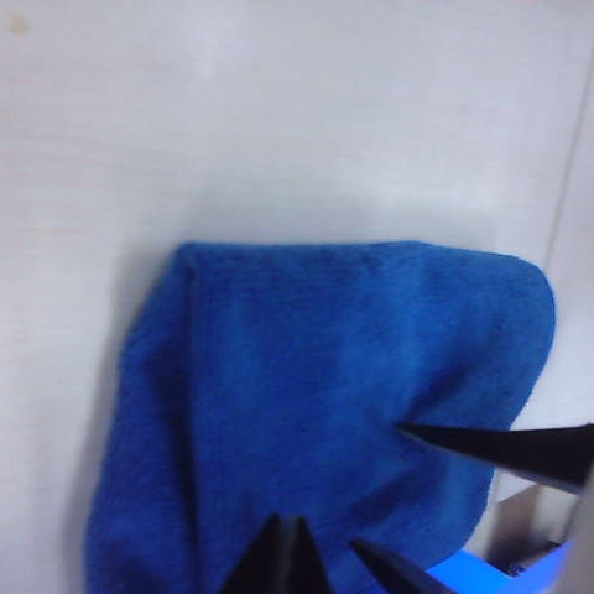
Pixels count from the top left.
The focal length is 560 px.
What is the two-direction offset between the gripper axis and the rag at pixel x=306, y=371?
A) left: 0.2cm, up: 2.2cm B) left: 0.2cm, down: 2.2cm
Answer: B
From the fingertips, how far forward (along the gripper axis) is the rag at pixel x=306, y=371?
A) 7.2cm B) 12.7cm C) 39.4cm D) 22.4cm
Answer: A
